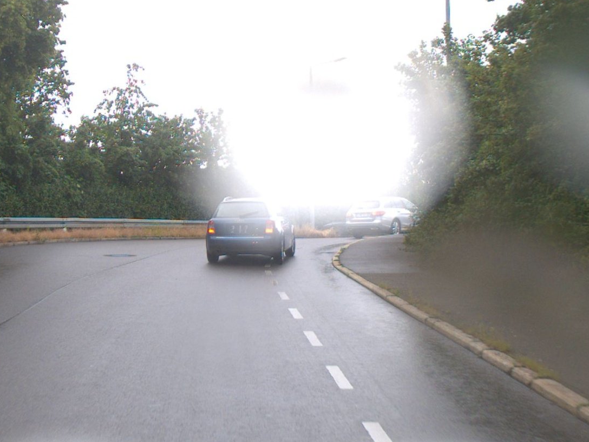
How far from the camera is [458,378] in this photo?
297 inches

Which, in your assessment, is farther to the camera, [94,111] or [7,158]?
[94,111]

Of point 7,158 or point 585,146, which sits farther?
point 7,158

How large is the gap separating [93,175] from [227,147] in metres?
9.47

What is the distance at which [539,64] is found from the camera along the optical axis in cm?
1208

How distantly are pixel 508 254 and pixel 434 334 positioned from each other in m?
5.09

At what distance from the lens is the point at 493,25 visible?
13158 millimetres

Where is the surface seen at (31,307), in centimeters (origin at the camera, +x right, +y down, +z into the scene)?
(-353, 112, 1153)

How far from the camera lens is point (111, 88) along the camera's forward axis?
39.1m

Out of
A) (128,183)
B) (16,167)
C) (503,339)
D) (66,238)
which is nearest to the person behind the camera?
(503,339)

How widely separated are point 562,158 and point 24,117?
1126 inches

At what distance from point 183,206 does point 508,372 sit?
3320cm

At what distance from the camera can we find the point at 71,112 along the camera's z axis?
38.0 m

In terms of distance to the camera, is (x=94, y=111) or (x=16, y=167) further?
(x=94, y=111)

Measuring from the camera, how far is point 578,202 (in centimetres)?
1318

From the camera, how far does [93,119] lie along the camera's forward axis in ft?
128

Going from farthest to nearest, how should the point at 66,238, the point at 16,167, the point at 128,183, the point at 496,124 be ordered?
the point at 128,183
the point at 16,167
the point at 66,238
the point at 496,124

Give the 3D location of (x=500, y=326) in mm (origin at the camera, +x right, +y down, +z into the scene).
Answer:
(2200, 1074, 9610)

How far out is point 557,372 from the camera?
23.8 feet

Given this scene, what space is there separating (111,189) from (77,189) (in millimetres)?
1957

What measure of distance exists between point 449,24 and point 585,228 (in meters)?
9.96

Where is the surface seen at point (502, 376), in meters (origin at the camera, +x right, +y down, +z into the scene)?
(1.78, 1.27, 7.73)

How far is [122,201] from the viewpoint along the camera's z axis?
37.2 m
